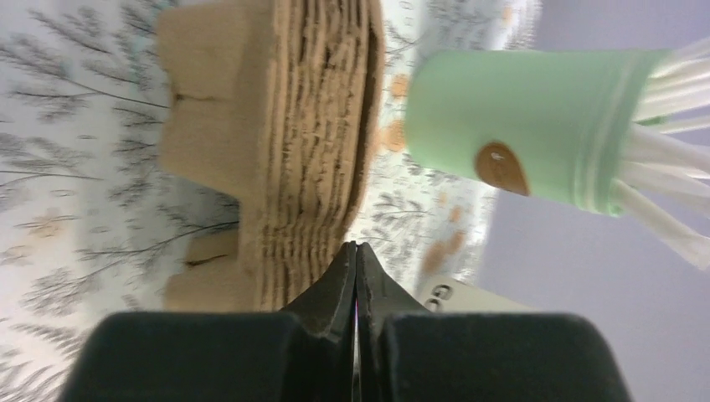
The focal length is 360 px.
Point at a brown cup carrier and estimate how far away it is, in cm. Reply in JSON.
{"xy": [272, 62], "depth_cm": 11.3}
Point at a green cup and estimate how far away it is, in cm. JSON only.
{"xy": [518, 117], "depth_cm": 23.1}
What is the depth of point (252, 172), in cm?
12.9
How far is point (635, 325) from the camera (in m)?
0.428
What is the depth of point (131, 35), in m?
0.162
